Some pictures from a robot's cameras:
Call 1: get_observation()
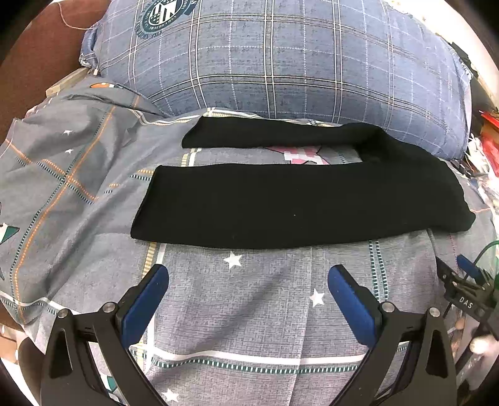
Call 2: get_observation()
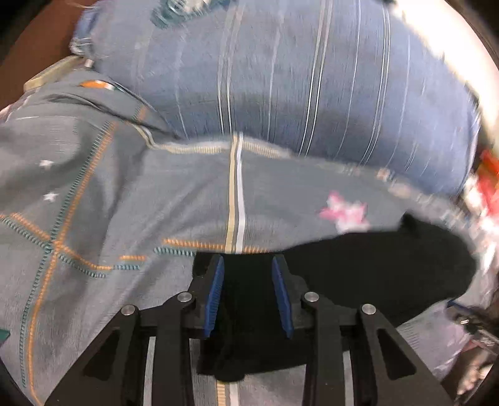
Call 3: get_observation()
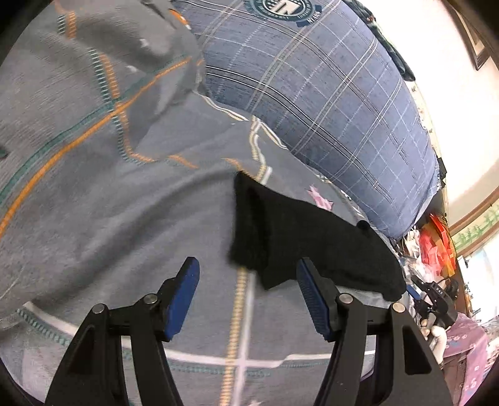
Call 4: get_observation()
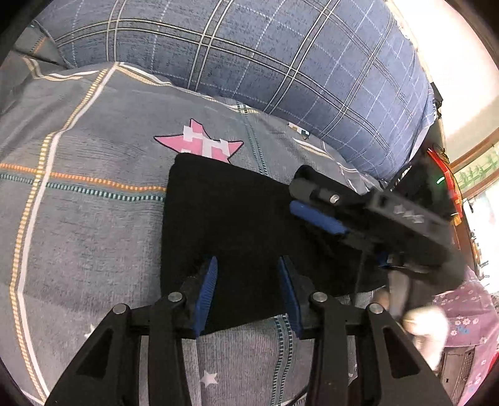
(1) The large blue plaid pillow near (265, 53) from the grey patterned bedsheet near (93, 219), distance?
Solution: 32.7 cm.
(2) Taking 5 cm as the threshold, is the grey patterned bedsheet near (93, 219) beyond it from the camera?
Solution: Yes.
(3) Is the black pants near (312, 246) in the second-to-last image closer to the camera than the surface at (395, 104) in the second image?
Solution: Yes.
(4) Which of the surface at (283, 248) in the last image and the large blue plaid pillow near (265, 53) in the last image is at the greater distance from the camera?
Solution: The large blue plaid pillow near (265, 53) in the last image.
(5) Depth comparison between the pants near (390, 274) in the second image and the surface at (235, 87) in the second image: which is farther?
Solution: The surface at (235, 87) in the second image.
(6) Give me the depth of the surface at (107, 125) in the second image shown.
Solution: 19.0 cm.
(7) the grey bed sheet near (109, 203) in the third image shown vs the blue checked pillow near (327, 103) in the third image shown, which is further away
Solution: The blue checked pillow.
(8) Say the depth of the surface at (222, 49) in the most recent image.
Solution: 21.9 cm.
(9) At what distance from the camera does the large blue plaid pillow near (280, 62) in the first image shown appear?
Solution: 31.2 cm.
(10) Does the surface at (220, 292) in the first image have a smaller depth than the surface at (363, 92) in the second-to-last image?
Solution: Yes.
